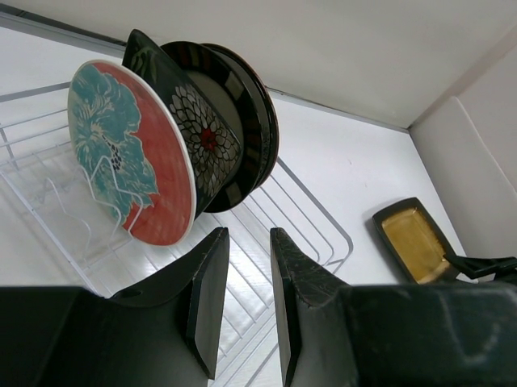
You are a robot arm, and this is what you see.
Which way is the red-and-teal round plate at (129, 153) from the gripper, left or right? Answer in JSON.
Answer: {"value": "left"}
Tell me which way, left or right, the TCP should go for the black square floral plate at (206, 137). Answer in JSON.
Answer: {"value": "left"}
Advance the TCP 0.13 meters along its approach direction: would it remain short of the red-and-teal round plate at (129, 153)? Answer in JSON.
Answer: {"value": true}
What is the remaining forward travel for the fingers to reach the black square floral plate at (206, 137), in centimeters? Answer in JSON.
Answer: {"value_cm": 20.0}
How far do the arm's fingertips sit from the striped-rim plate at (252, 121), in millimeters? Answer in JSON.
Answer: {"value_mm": 236}
